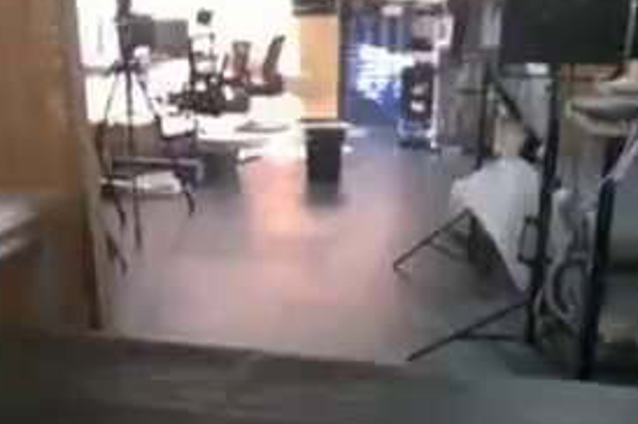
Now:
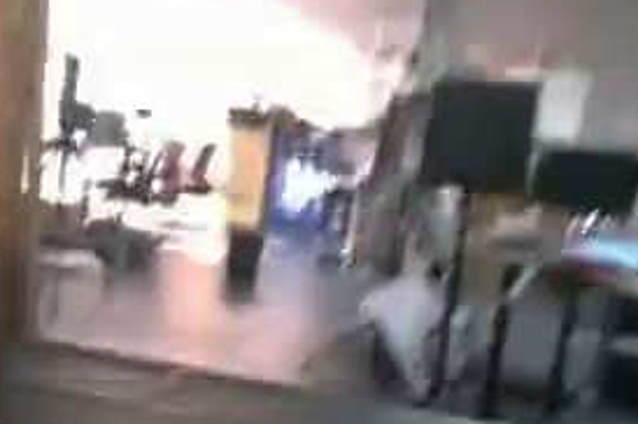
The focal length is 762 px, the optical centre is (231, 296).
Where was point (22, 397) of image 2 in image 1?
[95, 411]
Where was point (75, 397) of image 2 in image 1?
[146, 402]
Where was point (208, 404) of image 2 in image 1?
[279, 397]
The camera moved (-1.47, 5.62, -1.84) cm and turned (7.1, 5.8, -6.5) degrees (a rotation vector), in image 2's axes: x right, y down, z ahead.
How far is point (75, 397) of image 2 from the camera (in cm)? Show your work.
Match in image 1: (146, 402)
Lens distortion: small
Corrected for the turn = (146, 402) rotated by (-7.1, -5.8, 6.5) degrees = (46, 488)
Disparity in y = 488 - 397 = 91 px
Pixels from centre = 488 - 296 = 192 px
Depth = (focal length * move down - pixels from centre * move ahead) / disparity = (762 * 5.62 - 192 * (-1.84)) / 91 = (4282.44 - (-353.28)) / 91 = 4635.72 / 91 = 50.9 cm
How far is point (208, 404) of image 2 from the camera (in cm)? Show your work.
Match in image 1: (279, 397)
Lens distortion: small
Corrected for the turn = (279, 397) rotated by (-7.1, -5.8, 6.5) degrees = (185, 496)
Disparity in y = 496 - 404 = 92 px
Pixels from centre = 496 - 296 = 200 px
Depth = (focal length * move down - pixels from centre * move ahead) / disparity = (762 * 5.62 - 200 * (-1.84)) / 92 = (4282.44 - (-368)) / 92 = 4650.44 / 92 = 50.5 cm
